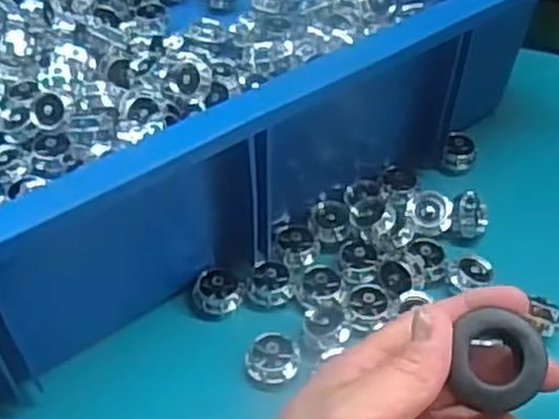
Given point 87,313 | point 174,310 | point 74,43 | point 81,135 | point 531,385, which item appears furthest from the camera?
point 74,43

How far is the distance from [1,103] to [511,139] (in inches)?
12.22

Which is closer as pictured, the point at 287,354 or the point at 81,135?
the point at 287,354

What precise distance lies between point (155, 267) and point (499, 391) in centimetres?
17.0

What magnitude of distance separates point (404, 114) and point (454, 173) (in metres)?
0.06

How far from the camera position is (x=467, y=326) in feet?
0.91

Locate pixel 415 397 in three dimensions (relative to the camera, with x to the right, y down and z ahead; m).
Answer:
(0.046, 0.064, 0.261)

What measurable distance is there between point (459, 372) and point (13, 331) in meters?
0.17

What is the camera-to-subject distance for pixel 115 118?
436mm

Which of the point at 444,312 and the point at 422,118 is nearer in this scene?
the point at 444,312

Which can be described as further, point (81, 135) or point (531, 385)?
point (81, 135)

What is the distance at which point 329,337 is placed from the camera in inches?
14.27

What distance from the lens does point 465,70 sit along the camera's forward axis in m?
0.42

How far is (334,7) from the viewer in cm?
52.2

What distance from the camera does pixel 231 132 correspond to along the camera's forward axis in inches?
12.75

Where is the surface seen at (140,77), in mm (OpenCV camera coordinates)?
(-78, -75, 453)

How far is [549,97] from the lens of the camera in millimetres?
515

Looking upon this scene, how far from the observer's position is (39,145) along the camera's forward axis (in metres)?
0.44

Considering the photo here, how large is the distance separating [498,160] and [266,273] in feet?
0.60

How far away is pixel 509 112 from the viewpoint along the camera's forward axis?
50.2 centimetres

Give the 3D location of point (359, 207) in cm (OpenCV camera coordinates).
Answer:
(4.2, -0.1, 40.8)

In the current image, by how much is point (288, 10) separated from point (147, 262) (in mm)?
250

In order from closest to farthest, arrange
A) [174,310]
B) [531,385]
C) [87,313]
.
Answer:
[531,385], [87,313], [174,310]
